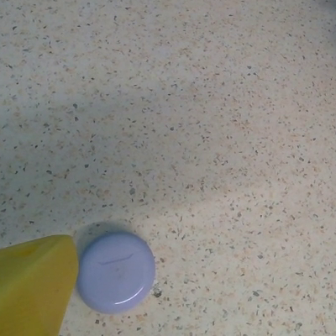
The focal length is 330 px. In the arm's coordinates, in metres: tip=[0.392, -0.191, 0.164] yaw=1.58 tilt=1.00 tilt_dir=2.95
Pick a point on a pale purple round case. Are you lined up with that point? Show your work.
Pale purple round case: at (114, 273)
Spot straight below the gripper: (151, 285)
Offset right in the image ≈ -0.024 m
Offset up in the image ≈ 0.006 m
Image right, in the arm's axes = (cos(yaw), sin(yaw)) = (cos(1.58), sin(1.58)) = (-0.009, 1.000)
Image up, in the arm's axes = (-sin(yaw), cos(yaw)) = (-1.000, -0.009)
Move = offset right × image right + offset up × image up = -0.024 × (-0.009, 1.000) + 0.006 × (-1.000, -0.009) = (-0.006, -0.024) m
New position = tip + move = (0.392, -0.191) + (-0.006, -0.024) = (0.386, -0.215) m
Distance to move = √((-0.006)² + (-0.024)²) = 0.025 m
Lined up (within 0.02 m)? 0.025 ≥ 0.02, so no
